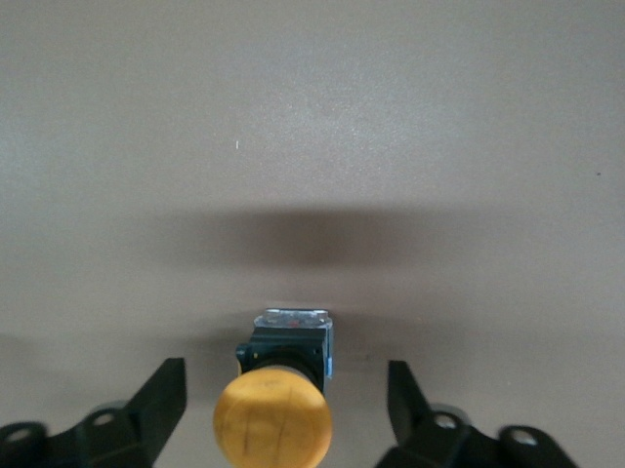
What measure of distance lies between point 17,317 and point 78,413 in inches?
2.51

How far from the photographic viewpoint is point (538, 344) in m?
0.191

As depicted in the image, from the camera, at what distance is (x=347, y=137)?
181 mm

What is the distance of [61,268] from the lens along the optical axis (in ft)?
0.653

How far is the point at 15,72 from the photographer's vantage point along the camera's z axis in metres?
0.185

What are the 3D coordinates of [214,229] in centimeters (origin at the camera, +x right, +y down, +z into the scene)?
(-5.1, -0.3, 19.1)

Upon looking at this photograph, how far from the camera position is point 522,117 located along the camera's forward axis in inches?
6.89

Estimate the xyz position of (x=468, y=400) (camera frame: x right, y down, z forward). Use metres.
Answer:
(0.081, 0.087, 0.197)

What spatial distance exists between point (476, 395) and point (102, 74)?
249 mm

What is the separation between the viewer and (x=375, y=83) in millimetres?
176

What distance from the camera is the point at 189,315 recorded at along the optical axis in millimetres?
199

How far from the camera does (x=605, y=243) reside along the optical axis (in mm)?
181

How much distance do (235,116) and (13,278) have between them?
0.490 feet

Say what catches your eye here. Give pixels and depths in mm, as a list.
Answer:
- yellow button (271,420): 119 mm

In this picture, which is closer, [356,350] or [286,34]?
[286,34]

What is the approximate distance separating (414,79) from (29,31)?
186mm
